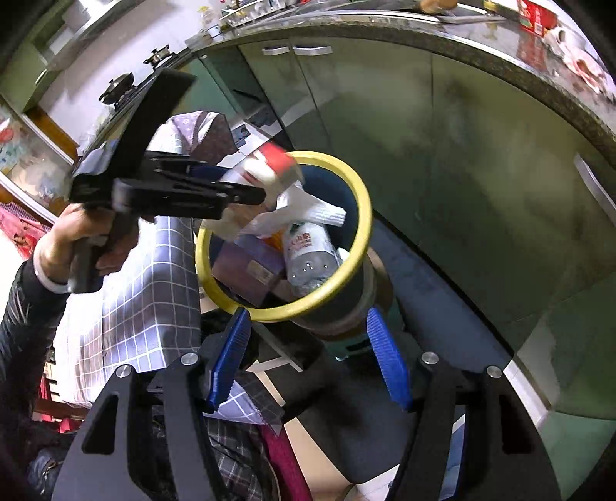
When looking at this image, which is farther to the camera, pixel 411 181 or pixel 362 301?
pixel 411 181

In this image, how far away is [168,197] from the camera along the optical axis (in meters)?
0.134

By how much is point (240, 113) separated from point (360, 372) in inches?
71.24

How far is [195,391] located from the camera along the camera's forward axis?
0.061 meters

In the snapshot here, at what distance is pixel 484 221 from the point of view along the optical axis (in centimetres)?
37.5

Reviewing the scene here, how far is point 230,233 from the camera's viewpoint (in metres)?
0.237

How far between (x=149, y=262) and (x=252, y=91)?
3.468ft

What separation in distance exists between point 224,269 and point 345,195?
0.175 metres

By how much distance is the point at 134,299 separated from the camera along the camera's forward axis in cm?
24.8

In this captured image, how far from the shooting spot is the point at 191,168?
0.220m

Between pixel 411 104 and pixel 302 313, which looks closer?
pixel 302 313

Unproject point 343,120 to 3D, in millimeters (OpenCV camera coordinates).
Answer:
(103, -365, 572)

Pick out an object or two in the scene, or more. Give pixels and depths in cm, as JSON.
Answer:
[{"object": "worktop", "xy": [127, 293], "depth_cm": 25.8}]

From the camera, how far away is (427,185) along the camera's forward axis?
47.9cm

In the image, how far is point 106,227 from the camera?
0.137 meters

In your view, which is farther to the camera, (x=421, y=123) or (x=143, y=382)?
(x=421, y=123)

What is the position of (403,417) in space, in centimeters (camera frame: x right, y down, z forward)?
(33.4, 55.9, 62.1)

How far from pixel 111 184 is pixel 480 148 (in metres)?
0.449
